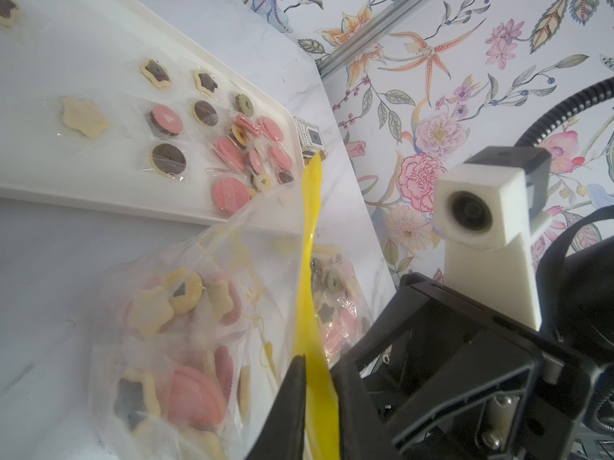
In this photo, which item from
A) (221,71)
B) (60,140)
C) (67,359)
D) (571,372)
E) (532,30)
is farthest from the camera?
(532,30)

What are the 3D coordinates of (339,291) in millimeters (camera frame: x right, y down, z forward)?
(51, 88, 397)

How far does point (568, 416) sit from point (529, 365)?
0.026m

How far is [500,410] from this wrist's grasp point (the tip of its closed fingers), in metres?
0.080

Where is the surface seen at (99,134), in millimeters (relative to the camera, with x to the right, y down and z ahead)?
(-175, -76, 230)

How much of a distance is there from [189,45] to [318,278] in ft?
1.099

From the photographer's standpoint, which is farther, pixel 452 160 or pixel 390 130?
pixel 390 130

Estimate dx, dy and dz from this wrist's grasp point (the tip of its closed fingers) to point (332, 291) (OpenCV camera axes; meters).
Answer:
(0.034, 0.038, 0.295)

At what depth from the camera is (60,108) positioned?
0.703 feet

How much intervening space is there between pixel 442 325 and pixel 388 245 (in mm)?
645

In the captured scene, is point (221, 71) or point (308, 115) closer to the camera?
point (221, 71)

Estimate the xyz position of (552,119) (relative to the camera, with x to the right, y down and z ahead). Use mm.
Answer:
(112, -47, 109)

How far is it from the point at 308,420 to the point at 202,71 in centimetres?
39.0

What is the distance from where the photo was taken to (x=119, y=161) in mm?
236

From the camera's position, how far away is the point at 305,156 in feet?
1.622

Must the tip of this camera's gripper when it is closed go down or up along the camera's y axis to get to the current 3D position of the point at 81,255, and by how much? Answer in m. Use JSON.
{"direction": "up", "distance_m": 0.031}

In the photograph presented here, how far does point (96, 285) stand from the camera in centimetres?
20.3

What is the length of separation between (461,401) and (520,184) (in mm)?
83

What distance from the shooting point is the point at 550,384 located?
0.349ft

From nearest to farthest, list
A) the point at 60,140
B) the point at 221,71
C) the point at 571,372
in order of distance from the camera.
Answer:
the point at 571,372, the point at 60,140, the point at 221,71

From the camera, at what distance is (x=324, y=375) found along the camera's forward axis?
8.9cm

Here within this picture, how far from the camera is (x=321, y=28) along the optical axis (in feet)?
2.146

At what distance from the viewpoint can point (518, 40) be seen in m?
0.539

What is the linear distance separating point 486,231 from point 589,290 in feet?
0.298

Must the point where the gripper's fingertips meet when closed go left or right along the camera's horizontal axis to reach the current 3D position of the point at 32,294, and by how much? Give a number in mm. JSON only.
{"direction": "left", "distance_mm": 181}

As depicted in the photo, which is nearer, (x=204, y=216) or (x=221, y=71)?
(x=204, y=216)

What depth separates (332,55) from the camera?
75.0 centimetres
